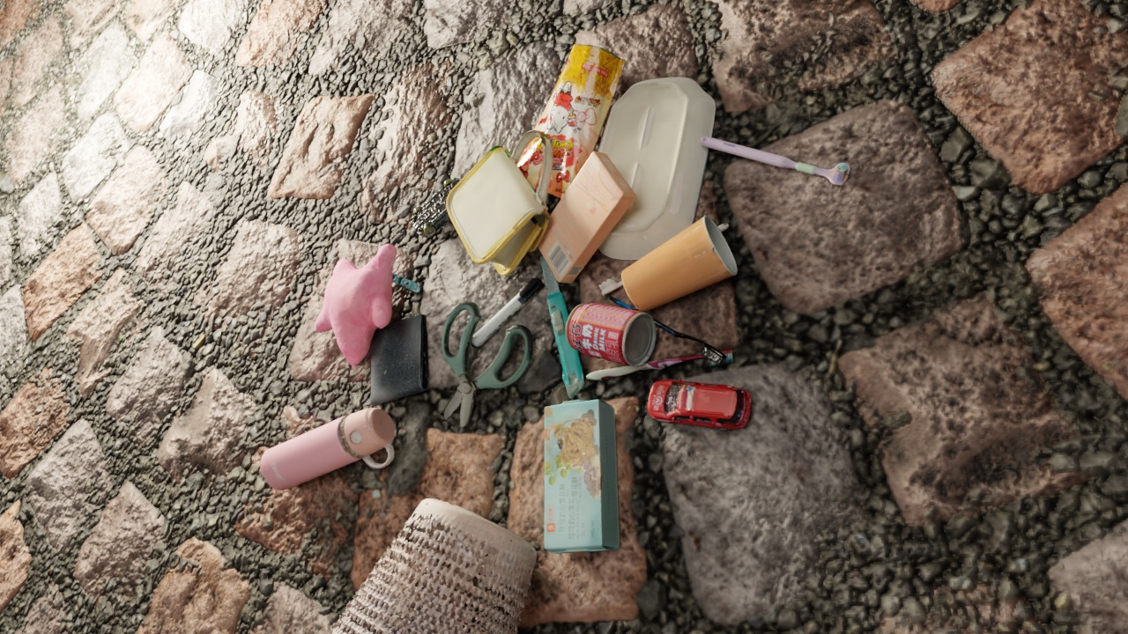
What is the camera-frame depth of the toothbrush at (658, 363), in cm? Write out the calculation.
Edges: (585, 377), (733, 356)
Physical size across the view ~ 17.8 cm
Apparent size = sqrt((733 - 585)**2 + (377 - 356)**2) = 149 px
Focal length ~ 810 px
Depth = focal length * physical size / apparent size = 810 * 17.8 / 149 = 96.8 cm
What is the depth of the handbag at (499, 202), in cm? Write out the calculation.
Edges: (500, 146), (500, 274)
Physical size across the view ~ 17.5 cm
Apparent size = 274 - 146 = 128 px
Depth = focal length * physical size / apparent size = 810 * 17.5 / 128 = 110.7 cm
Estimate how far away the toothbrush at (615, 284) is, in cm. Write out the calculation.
Edges: (599, 283), (735, 260)
Physical size across the view ~ 17.1 cm
Apparent size = sqrt((735 - 599)**2 + (283 - 260)**2) = 138 px
Depth = focal length * physical size / apparent size = 810 * 17.1 / 138 = 100.4 cm
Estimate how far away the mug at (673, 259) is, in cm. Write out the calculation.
Edges: (624, 288), (727, 242)
Physical size across the view ~ 13.5 cm
Apparent size = sqrt((727 - 624)**2 + (288 - 242)**2) = 113 px
Depth = focal length * physical size / apparent size = 810 * 13.5 / 113 = 96.8 cm
